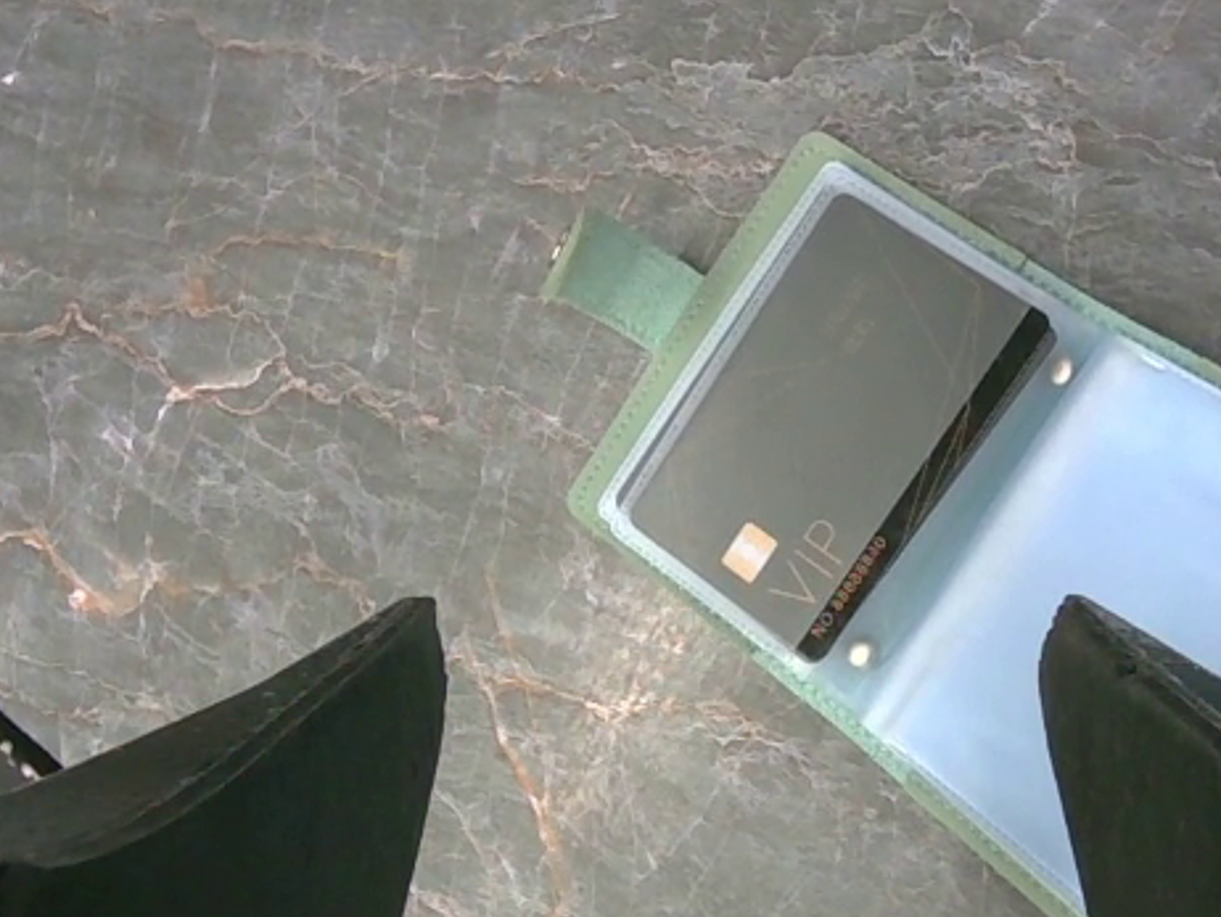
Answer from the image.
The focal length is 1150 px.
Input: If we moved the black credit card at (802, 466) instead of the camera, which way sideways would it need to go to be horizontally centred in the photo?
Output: left
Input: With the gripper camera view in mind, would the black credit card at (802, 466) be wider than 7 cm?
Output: no
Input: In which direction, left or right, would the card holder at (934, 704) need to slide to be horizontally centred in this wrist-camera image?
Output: left
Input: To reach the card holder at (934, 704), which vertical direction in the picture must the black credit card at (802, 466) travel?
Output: down
